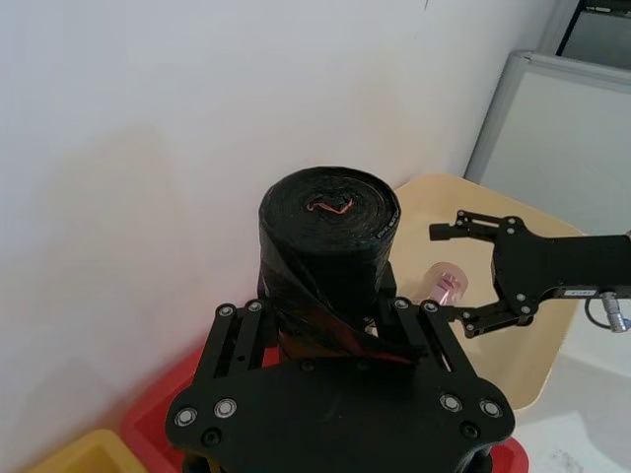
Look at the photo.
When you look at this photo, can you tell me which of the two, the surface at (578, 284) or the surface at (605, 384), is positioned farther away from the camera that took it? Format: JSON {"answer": "surface at (605, 384)"}
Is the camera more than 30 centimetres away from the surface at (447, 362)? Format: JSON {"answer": false}
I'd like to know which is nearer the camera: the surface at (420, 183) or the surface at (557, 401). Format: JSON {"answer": "surface at (557, 401)"}
